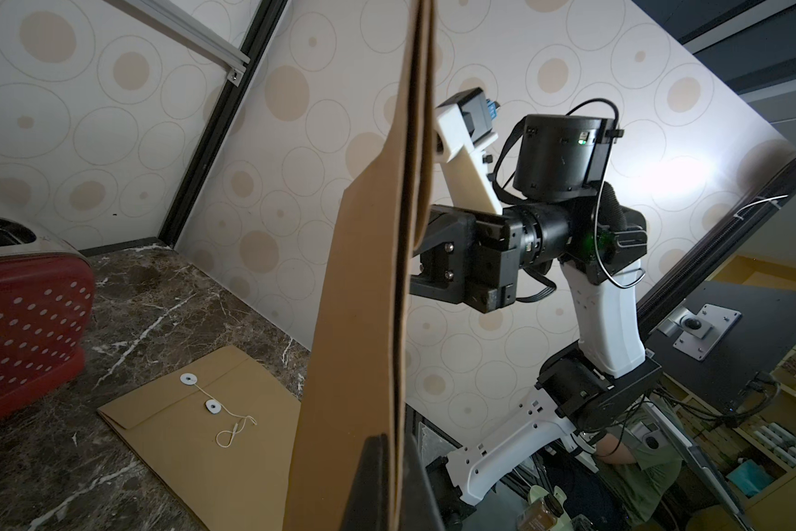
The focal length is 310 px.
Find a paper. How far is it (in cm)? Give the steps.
Position in the image: (231, 484)
Opposite edges: (173, 493), (286, 390)
Span in pixels = sqrt((286 - 173)^2 + (493 - 390)^2) = 153 px
Physical span: about 23.1 cm
Depth = focal length * physical span / span in pixels = 310 * 23.1 / 153 = 46.8 cm
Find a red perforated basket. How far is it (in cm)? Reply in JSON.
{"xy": [47, 286], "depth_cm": 30.4}
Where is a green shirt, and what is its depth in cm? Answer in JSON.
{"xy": [638, 481], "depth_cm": 134.0}
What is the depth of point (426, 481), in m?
0.07
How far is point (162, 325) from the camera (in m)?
0.56
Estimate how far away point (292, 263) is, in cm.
79.0
